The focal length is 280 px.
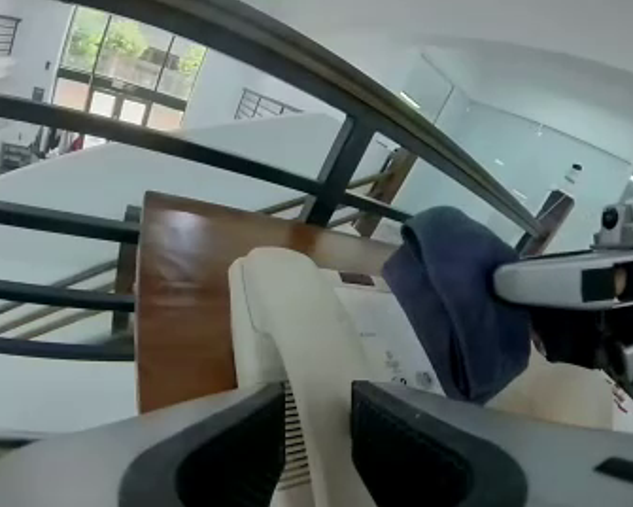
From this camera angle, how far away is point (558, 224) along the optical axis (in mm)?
1598

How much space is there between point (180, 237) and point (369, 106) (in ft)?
1.34

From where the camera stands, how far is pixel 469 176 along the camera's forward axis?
0.75 meters

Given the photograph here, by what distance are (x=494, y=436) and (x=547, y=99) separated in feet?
14.64

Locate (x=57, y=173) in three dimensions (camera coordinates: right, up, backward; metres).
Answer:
(-1.771, 0.547, -1.523)

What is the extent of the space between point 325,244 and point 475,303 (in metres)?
0.34

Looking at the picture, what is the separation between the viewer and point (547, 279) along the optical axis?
14.1 cm

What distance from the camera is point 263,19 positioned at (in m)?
0.33

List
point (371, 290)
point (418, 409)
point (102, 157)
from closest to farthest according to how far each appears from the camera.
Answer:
point (418, 409) < point (371, 290) < point (102, 157)

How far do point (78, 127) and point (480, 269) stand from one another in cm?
50.7

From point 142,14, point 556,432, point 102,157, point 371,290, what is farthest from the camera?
point 102,157

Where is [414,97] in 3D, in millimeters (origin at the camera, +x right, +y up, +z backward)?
(1511, 2395, -3950)

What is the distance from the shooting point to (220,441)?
6.4cm

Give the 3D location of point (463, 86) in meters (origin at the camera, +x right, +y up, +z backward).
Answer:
(2.348, 2.660, -3.881)

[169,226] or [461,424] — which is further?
[169,226]

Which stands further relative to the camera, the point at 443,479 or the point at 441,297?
the point at 441,297

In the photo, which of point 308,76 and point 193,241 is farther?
point 308,76

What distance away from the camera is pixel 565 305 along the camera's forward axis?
0.13m

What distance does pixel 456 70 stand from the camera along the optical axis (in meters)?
3.57

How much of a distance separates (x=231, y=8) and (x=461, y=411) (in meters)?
0.47

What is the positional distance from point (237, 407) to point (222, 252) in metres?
0.24

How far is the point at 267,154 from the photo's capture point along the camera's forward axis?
6.399 ft

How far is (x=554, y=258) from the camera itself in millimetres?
147
